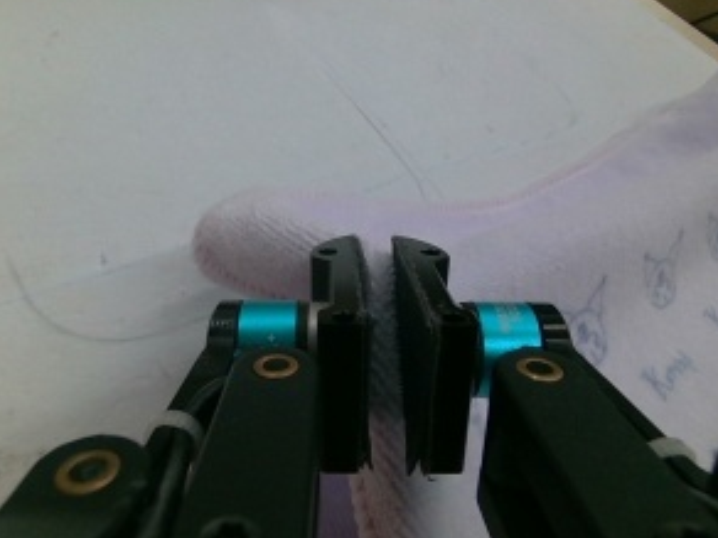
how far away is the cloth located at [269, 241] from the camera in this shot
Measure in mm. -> 118
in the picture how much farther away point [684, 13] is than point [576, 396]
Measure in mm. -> 2307
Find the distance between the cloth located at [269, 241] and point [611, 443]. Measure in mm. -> 79
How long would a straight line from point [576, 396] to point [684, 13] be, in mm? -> 2915
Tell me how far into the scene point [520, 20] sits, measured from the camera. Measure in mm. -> 342
